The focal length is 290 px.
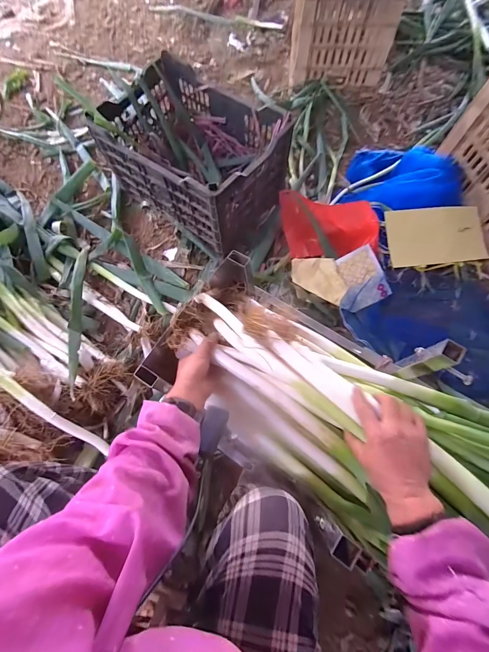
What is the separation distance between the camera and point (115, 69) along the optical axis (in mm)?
1237

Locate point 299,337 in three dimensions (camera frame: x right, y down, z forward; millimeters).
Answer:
(115, 24, 610)

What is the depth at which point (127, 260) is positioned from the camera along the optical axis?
0.921 metres

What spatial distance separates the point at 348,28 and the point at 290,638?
1.478 meters

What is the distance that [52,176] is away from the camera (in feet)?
3.345

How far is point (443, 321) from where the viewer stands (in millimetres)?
843

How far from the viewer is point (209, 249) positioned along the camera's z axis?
90.4cm

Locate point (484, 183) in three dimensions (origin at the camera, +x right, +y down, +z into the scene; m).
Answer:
(0.687, -0.410, 0.843)

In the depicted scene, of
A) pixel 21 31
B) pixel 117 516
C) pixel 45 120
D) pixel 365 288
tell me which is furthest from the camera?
pixel 21 31

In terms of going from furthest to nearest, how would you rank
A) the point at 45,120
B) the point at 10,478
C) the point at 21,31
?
1. the point at 21,31
2. the point at 45,120
3. the point at 10,478

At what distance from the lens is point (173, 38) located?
1.286m

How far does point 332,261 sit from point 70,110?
1.126m

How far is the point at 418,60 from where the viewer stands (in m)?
1.144

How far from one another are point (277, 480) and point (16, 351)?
671 mm

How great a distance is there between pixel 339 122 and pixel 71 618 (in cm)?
137.3

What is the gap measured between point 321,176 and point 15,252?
97.5 cm

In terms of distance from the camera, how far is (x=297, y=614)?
0.292 meters

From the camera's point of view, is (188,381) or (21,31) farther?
(21,31)

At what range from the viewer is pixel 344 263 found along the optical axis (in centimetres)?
84.2

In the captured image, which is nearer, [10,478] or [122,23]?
[10,478]

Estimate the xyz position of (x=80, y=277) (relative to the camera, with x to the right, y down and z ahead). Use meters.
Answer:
(-0.462, -0.137, 0.830)

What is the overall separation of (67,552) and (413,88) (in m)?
1.625

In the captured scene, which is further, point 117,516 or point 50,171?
point 50,171
